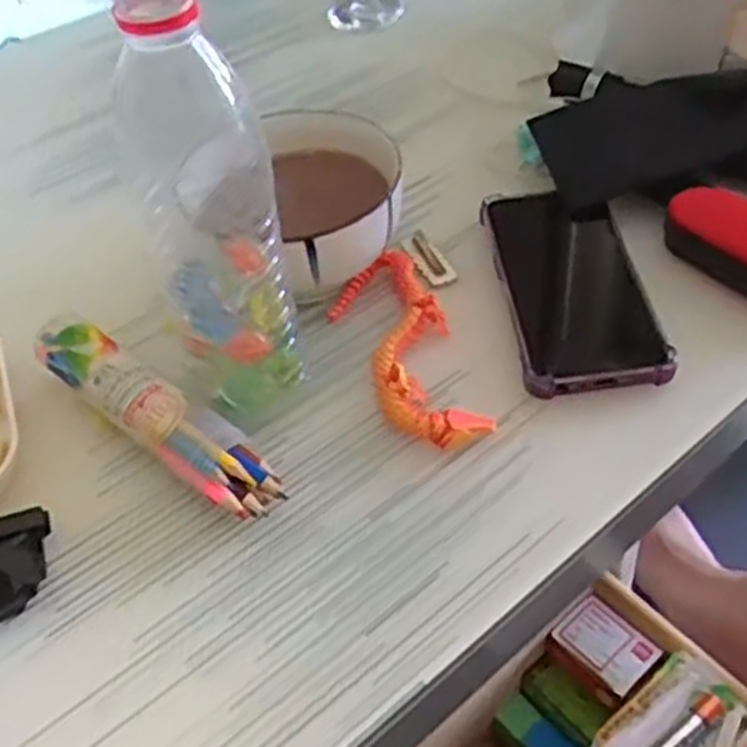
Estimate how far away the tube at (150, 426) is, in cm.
44.5
